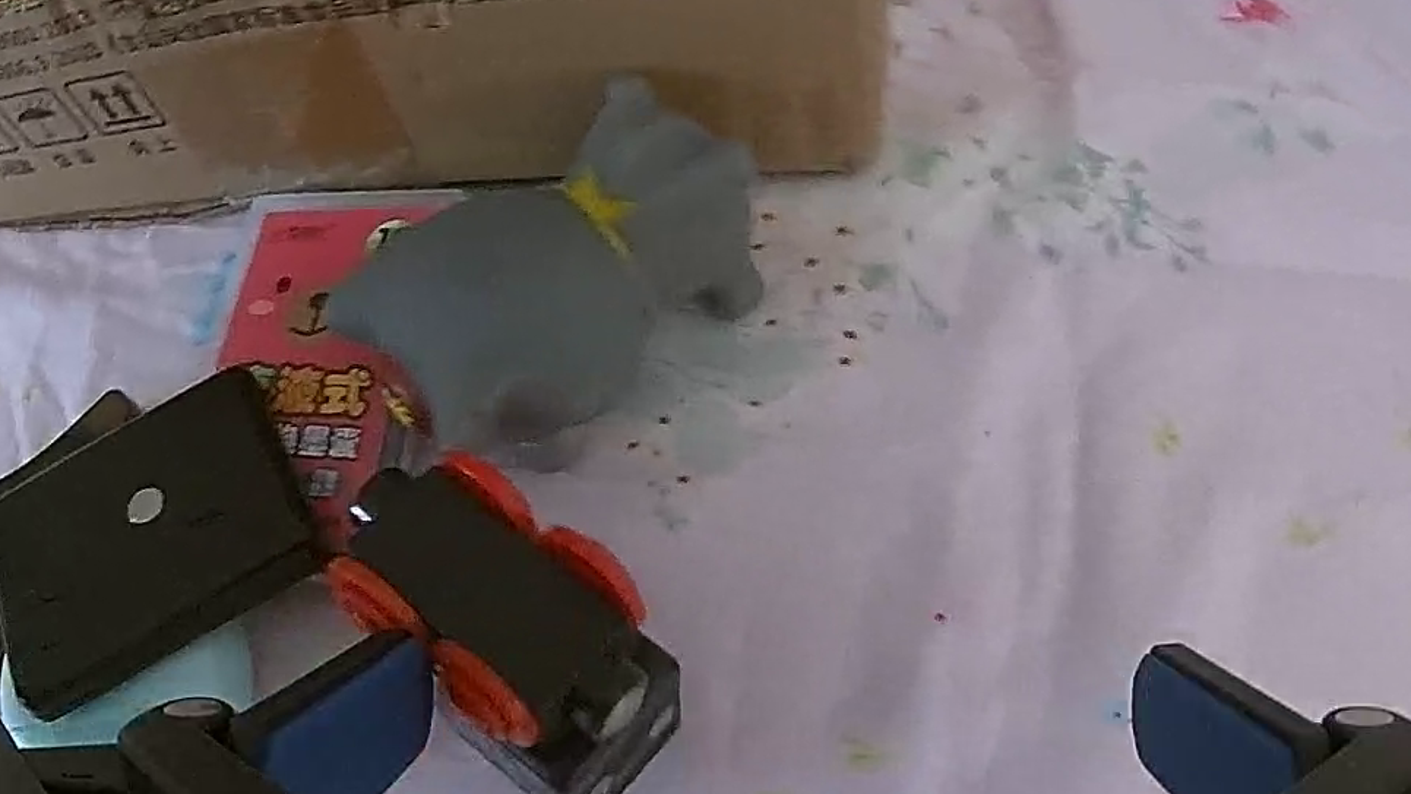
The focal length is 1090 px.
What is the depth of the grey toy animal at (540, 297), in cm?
18.4
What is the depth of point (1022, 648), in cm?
18.3
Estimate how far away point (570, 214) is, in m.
0.18
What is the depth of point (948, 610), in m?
0.19
